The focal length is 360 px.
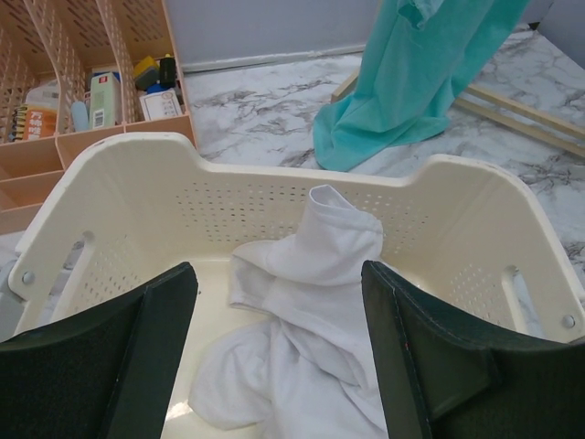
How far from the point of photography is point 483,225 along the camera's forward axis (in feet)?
1.045

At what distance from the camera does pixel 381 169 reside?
54.8 cm

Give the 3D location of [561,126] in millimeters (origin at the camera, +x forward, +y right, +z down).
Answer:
(558, 419, -154)

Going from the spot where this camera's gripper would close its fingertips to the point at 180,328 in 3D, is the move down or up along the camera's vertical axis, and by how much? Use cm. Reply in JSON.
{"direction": "down", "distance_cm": 1.8}

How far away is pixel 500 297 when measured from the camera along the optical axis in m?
0.304

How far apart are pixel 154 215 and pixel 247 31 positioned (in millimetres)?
467

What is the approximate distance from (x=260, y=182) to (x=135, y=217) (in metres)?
0.129

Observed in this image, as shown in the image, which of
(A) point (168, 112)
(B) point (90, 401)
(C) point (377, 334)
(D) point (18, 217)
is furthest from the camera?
(A) point (168, 112)

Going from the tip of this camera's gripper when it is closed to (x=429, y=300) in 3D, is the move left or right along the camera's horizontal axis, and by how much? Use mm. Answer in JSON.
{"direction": "right", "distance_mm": 44}

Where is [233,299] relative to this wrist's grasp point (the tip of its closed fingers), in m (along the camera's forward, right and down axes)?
(0.253, -0.063, 0.066)

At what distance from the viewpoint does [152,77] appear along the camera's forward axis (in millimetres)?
601

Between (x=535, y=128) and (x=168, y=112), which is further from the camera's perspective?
(x=535, y=128)

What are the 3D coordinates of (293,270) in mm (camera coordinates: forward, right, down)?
(325, -2, 41)

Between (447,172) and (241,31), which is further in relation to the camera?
(241,31)

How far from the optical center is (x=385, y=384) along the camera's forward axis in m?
0.114

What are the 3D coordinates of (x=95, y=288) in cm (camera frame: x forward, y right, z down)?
(30.9, -17.4, 5.6)

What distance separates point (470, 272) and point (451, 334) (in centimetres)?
30.8

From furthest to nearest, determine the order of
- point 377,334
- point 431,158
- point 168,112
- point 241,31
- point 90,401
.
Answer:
point 241,31 → point 168,112 → point 431,158 → point 377,334 → point 90,401

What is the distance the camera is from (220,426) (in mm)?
338

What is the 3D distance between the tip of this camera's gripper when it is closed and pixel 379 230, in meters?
0.180

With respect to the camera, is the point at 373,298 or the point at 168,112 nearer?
the point at 373,298

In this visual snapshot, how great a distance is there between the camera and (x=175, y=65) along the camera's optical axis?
60.5 cm

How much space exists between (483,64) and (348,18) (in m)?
0.271

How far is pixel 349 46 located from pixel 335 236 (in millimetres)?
593

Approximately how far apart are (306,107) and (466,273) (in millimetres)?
396

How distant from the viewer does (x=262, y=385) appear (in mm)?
331

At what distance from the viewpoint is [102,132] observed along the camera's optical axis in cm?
44.5
